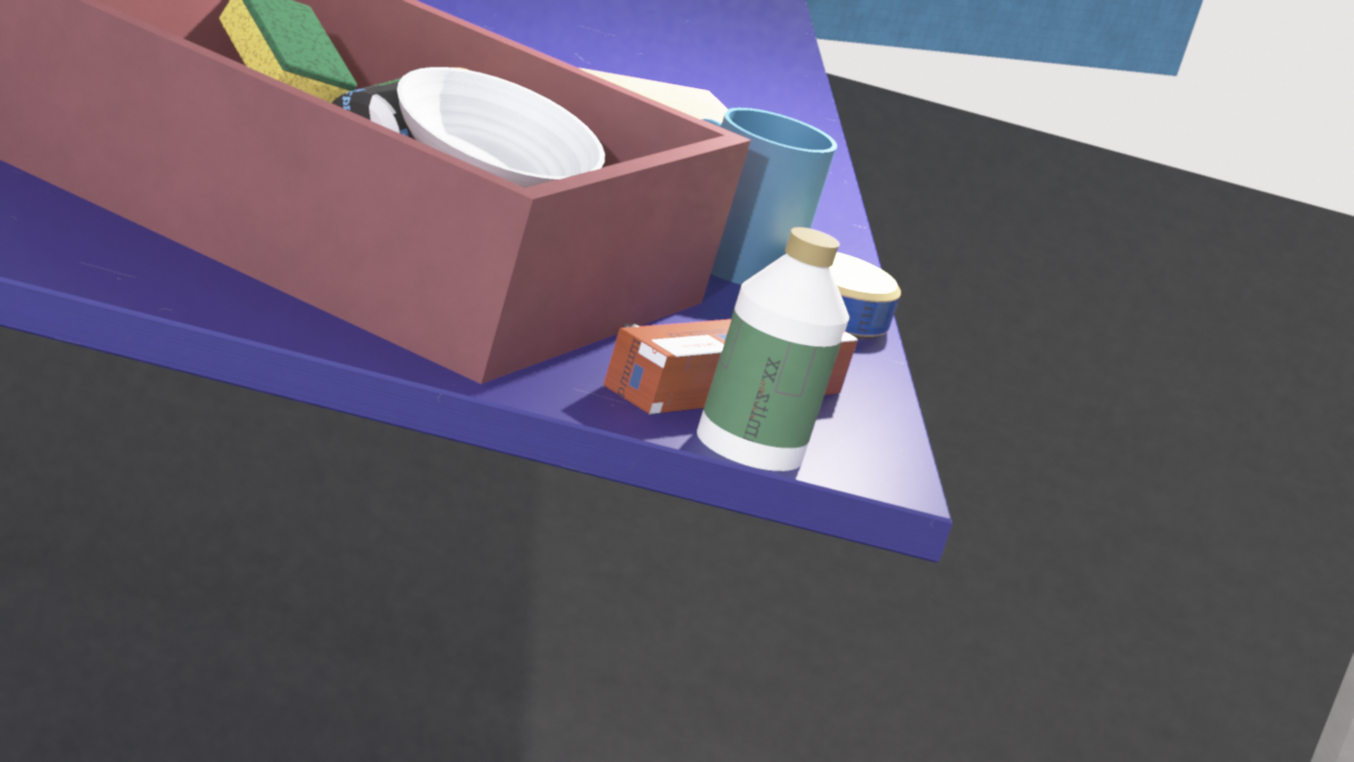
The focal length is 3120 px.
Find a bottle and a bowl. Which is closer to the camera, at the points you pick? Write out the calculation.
Bottle: at (778, 358), depth: about 184.4 cm
Bowl: at (496, 126), depth: about 205.8 cm
Compare the depths: 184.4 < 205.8
Closer: bottle
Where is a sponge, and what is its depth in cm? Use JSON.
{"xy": [287, 45], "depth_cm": 201.3}
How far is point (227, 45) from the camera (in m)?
2.214
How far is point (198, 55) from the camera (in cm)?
191.7
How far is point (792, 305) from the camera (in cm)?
183.8
